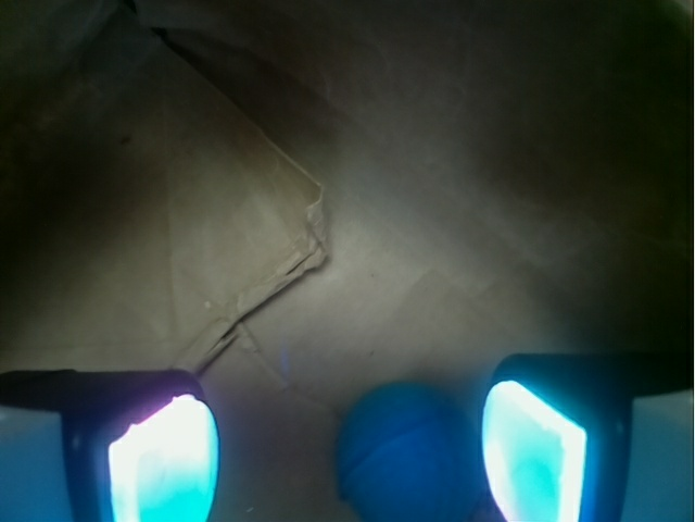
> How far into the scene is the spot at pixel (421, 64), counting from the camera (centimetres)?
Approximately 11.8 centimetres
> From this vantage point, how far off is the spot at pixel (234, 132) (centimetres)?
Approximately 11.8 centimetres
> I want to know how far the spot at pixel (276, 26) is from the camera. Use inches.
Approximately 4.6 inches
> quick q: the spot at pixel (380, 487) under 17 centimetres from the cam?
Yes
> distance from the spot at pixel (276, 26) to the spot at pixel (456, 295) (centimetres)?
Approximately 10.8 centimetres
